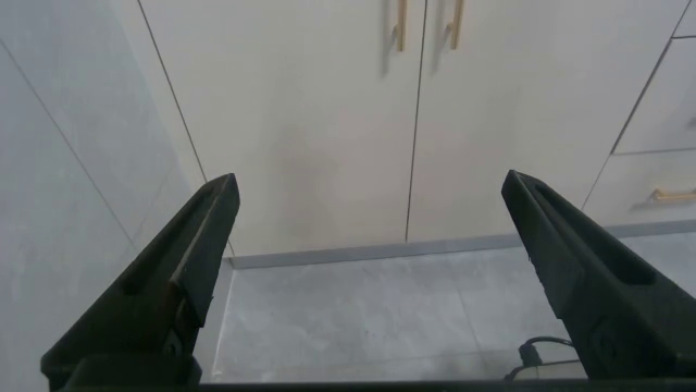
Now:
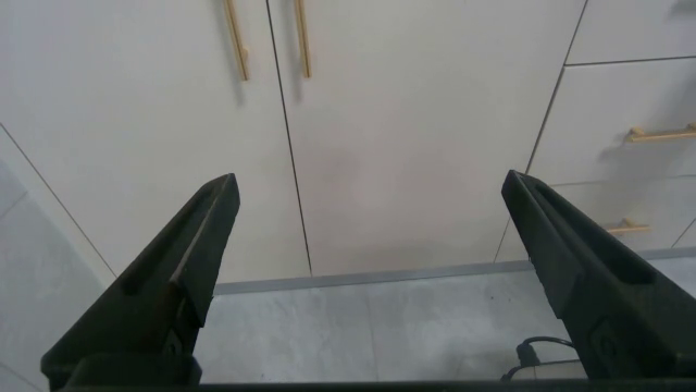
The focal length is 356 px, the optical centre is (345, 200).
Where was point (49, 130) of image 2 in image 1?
[218, 98]
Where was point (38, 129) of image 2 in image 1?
[209, 97]
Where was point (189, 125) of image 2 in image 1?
[341, 94]
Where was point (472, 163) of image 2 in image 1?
[573, 132]
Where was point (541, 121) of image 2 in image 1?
[640, 92]
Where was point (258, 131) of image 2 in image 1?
[399, 99]
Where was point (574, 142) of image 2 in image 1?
[665, 111]
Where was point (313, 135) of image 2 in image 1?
[445, 104]
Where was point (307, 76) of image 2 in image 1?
[453, 48]
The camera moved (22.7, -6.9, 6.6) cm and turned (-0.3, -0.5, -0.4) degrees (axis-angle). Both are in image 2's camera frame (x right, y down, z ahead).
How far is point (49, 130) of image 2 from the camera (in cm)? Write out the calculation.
Same point in image 1: (218, 98)
Lens distortion: small
With the camera's turn undone = (218, 98) rotated by (0.3, 0.5, 0.4) degrees = (222, 95)
Disparity in x = 222 - 49 = 173 px
Pixels from centre = 222 - 345 = -123 px
Depth = (focal length × move right - pixels from centre × move ahead) / disparity = (356 × 22.7 - (-123) × 6.6) / 173 = (8081.2 - (-811.8)) / 173 = 8893 / 173 = 51.4 cm
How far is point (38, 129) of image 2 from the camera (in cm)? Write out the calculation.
Same point in image 1: (209, 97)
Lens distortion: small
With the camera's turn undone = (209, 97) rotated by (0.3, 0.5, 0.4) degrees = (213, 94)
Disparity in x = 213 - 38 = 175 px
Pixels from centre = 213 - 345 = -132 px
Depth = (focal length × move right - pixels from centre × move ahead) / disparity = (356 × 22.7 - (-132) × 6.6) / 175 = (8081.2 - (-871.2)) / 175 = 8952.4 / 175 = 51.2 cm
